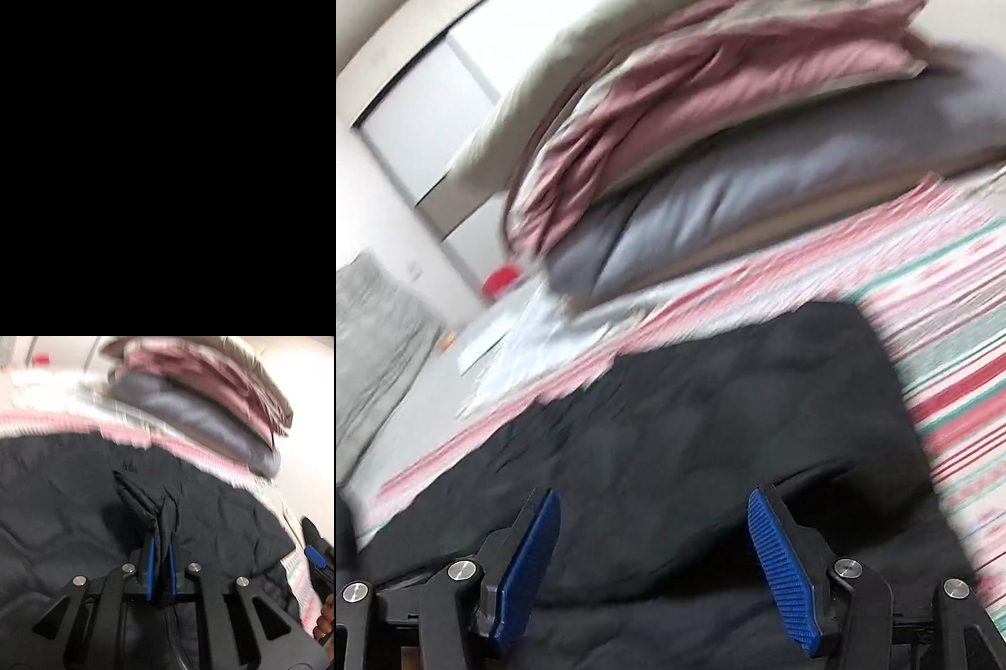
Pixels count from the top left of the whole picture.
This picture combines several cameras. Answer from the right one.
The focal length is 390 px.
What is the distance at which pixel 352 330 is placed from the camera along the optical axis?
41.45 inches

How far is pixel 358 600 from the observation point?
0.152 ft

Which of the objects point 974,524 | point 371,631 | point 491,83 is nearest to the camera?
point 371,631

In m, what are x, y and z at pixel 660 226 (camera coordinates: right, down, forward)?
(-0.014, -0.161, 0.561)

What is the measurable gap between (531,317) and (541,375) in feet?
1.122

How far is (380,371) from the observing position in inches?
42.74

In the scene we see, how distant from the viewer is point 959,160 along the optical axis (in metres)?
0.395

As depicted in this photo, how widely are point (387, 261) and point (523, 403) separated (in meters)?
1.435

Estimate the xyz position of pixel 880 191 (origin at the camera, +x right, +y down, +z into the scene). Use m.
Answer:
(0.283, -0.202, 0.454)

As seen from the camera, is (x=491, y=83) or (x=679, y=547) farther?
(x=491, y=83)

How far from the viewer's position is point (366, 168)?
57.06 inches

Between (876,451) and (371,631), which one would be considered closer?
(371,631)

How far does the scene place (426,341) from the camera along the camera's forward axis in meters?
1.332

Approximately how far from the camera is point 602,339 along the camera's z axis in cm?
55.0

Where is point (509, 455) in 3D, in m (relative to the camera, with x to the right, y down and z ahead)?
(-0.175, 0.127, 0.385)

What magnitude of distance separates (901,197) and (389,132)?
2261 millimetres

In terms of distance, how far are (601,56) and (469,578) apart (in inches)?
25.05

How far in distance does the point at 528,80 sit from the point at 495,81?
4.571 feet

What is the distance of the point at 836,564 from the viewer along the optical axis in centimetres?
7.0

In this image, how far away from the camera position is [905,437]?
0.173 metres

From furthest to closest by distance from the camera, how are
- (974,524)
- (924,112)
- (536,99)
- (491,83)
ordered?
(491,83), (536,99), (924,112), (974,524)

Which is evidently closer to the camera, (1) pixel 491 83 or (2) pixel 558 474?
(2) pixel 558 474

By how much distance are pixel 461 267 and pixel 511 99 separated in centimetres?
152.6
